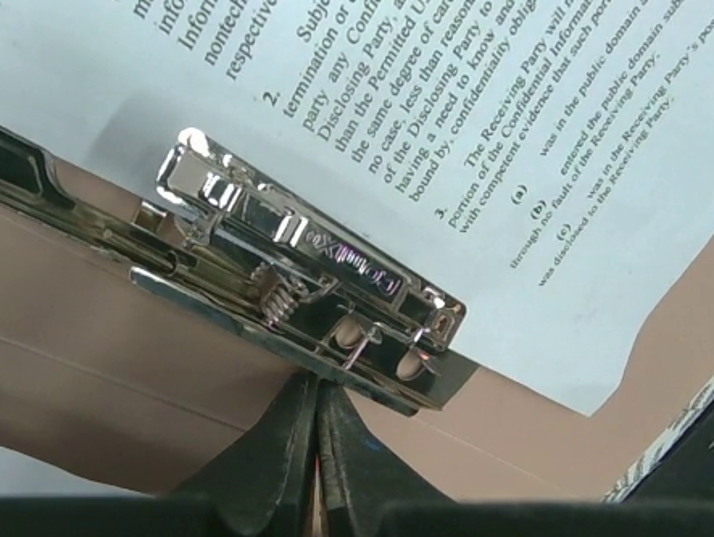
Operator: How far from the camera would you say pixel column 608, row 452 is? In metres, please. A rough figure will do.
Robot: 0.23 metres.
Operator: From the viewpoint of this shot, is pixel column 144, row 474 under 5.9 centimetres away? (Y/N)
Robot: N.
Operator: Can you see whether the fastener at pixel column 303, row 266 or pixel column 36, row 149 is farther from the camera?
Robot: The fastener at pixel column 303, row 266.
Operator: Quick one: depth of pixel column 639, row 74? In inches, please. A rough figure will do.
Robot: 6 inches.
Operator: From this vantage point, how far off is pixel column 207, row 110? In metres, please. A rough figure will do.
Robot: 0.12 metres.
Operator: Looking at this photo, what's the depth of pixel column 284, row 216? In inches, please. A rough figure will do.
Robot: 5 inches.
